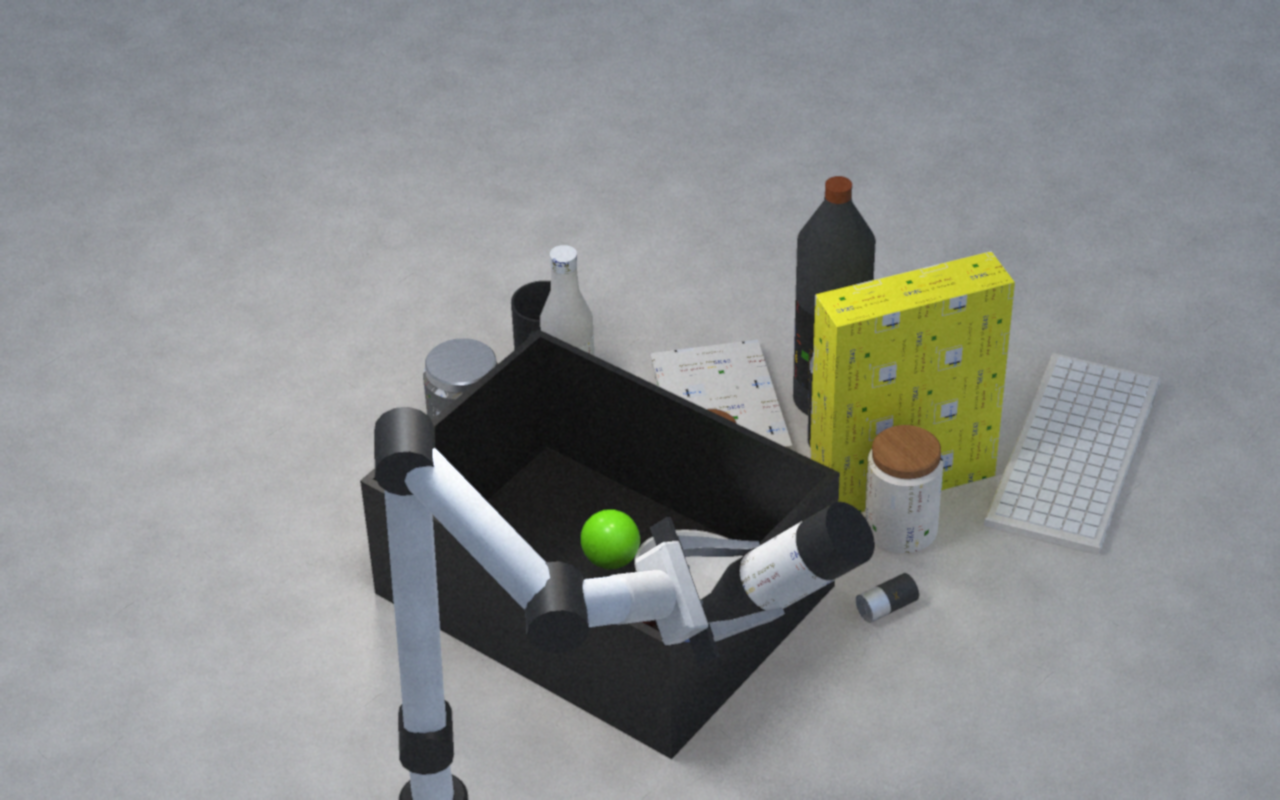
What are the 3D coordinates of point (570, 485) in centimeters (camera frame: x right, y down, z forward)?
(-7.9, 9.7, 282.2)

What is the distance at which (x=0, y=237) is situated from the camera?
319.2 centimetres

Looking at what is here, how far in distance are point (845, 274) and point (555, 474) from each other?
40.2cm

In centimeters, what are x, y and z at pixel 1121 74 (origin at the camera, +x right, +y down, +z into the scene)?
(66.1, -44.7, 341.4)

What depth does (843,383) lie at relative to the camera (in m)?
2.641

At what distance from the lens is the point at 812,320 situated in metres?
2.807

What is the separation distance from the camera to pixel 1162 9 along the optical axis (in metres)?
3.532

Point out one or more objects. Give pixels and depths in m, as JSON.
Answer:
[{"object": "jar", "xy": [904, 488], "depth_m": 2.661}, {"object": "bottle", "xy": [792, 564], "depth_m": 2.227}]

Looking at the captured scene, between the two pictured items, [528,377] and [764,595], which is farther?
[528,377]

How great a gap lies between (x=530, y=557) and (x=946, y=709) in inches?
25.44

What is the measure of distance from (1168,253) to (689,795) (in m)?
1.054

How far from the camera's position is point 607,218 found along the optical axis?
3196 mm

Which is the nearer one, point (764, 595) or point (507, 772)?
point (764, 595)

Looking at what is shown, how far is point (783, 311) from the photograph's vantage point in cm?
304.9

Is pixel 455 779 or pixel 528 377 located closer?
pixel 455 779

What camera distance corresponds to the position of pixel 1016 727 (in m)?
2.545

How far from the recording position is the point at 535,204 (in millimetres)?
3221

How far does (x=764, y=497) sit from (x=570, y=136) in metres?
0.834
